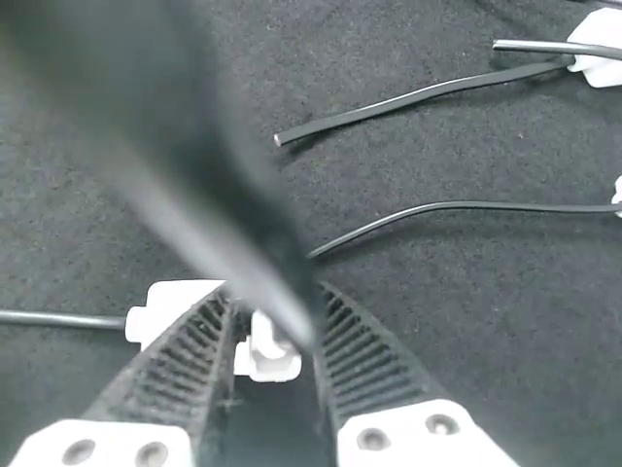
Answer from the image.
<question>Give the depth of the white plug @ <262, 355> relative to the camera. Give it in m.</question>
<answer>0.117m</answer>
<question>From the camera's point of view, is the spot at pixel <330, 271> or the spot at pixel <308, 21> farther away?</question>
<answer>the spot at pixel <308, 21></answer>
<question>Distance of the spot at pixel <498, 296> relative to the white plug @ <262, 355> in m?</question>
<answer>0.098m</answer>
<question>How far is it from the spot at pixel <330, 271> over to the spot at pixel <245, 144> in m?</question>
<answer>0.063m</answer>
